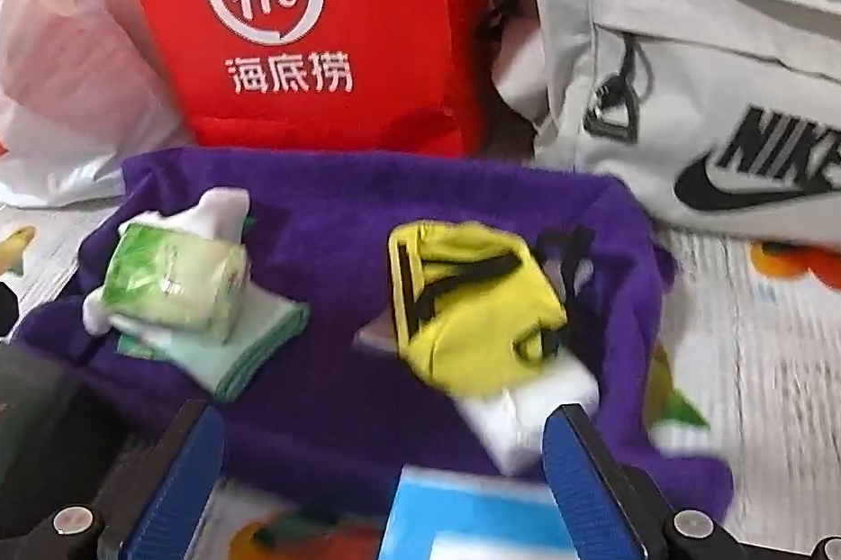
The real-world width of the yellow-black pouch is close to 7.4 centimetres.
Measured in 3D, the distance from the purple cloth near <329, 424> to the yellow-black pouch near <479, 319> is 9.8 centimetres.
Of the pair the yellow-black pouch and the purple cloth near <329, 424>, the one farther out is the purple cloth.
